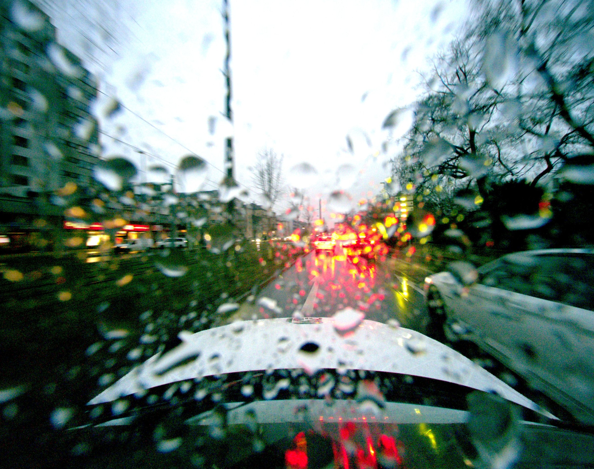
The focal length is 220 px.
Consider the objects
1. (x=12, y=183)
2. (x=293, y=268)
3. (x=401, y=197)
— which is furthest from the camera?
(x=12, y=183)

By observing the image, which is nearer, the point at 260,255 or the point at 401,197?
the point at 260,255

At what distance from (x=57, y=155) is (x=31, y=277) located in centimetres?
933

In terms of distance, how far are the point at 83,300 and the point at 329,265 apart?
15.6 metres

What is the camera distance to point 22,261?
21489 mm

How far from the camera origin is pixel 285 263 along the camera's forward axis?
37.3 feet

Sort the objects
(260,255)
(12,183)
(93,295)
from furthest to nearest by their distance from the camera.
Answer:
(12,183), (260,255), (93,295)

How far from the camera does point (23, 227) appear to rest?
25988 mm

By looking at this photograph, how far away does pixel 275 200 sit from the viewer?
40.8 ft

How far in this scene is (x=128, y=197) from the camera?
22053 mm

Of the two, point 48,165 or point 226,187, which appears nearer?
point 48,165

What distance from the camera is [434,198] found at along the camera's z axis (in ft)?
70.9

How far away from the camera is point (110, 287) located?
665 centimetres

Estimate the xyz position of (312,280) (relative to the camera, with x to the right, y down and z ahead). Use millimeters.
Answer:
(402, 1590, 7590)

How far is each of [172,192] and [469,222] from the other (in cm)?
2487

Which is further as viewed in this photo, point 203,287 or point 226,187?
point 226,187

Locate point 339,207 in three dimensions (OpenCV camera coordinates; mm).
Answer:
(11801, -7811, 68706)

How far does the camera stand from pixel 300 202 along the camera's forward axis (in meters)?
23.4

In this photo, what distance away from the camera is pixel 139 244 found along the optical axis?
32.3 meters

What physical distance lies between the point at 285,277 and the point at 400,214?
1873cm

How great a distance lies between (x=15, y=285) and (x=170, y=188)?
50.3ft

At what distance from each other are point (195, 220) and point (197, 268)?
5178 centimetres

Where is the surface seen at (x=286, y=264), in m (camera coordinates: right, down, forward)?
(-0.74, 1.53, 10.87)
